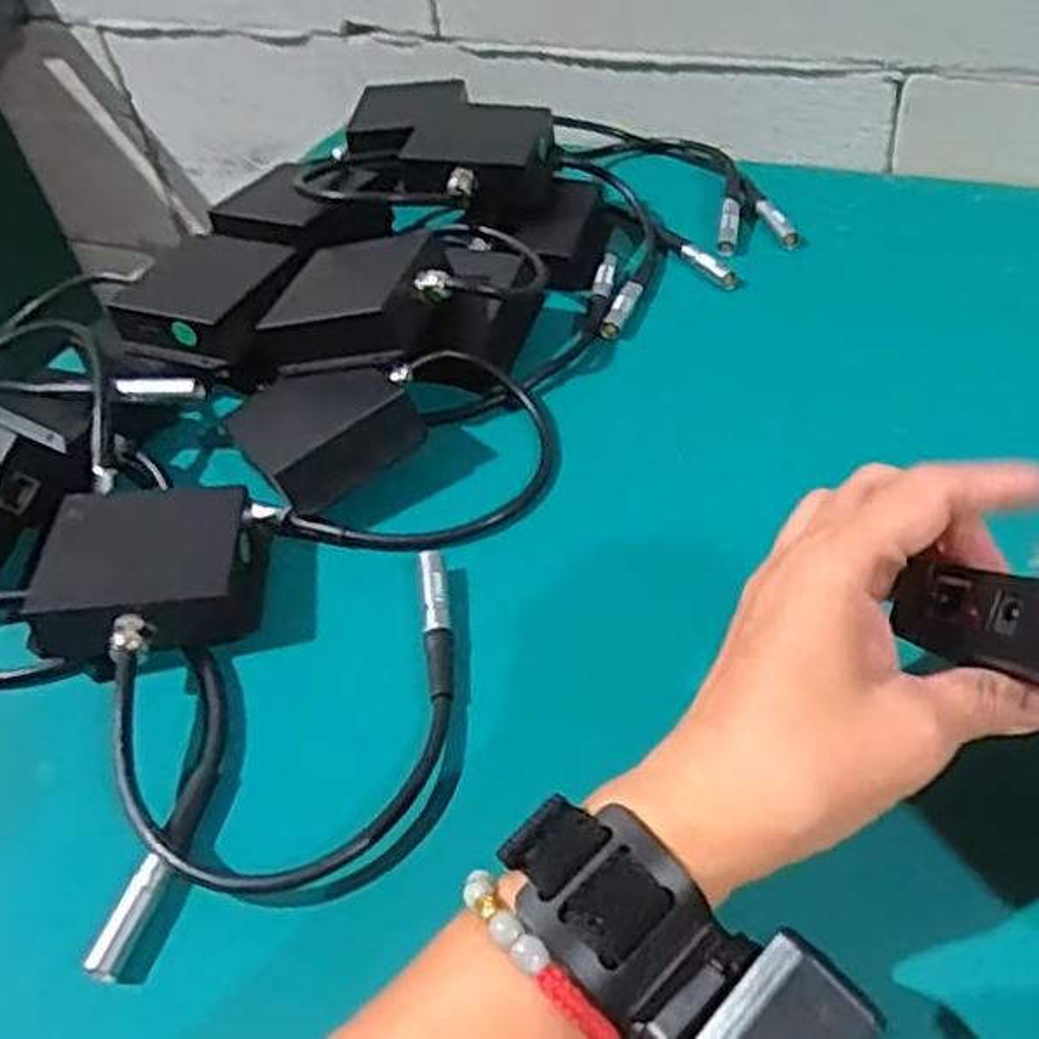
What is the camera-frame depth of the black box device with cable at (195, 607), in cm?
37.6
